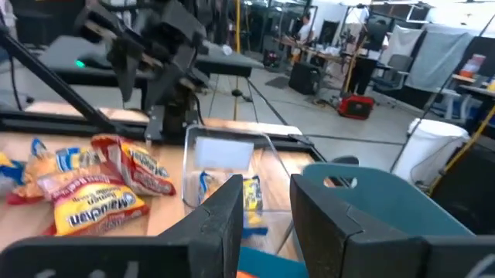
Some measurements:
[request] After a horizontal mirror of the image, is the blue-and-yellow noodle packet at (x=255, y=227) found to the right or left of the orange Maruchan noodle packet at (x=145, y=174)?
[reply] Left.
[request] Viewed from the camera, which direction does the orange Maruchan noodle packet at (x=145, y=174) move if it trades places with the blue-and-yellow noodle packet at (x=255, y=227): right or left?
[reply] Right.
